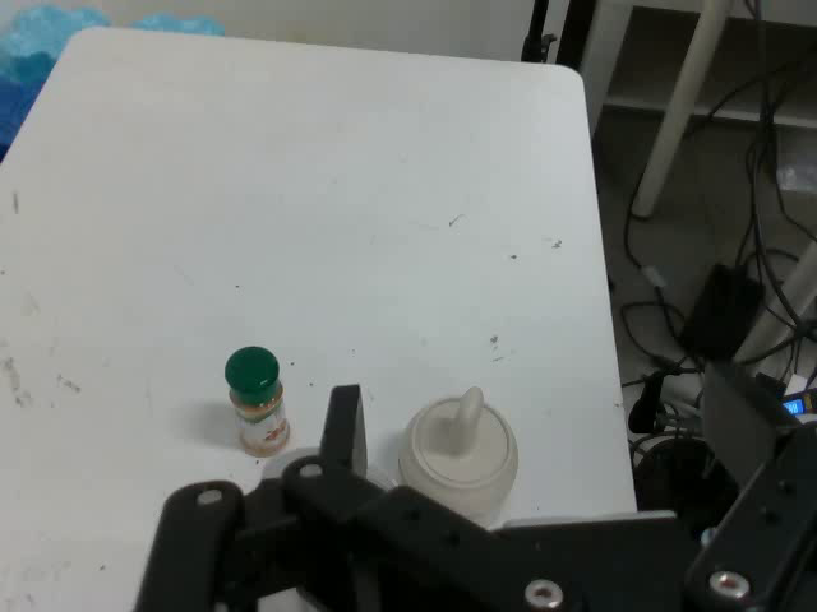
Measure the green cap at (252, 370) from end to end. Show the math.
Physical size ≈ 3.9 cm
Opposite edges: (252, 347), (252, 404)
Apparent size = 404 - 347 = 57 px
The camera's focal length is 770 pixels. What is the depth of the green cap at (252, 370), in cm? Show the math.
Distance from the camera = focal length · physical size / apparent size = 770 · 3.9 / 57 = 52.7 cm
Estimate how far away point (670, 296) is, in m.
1.405
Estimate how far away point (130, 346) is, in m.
0.647
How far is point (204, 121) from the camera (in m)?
0.817
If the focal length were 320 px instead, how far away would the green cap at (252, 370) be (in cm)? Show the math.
Distance from the camera = focal length · physical size / apparent size = 320 · 3.9 / 57 = 21.9 cm
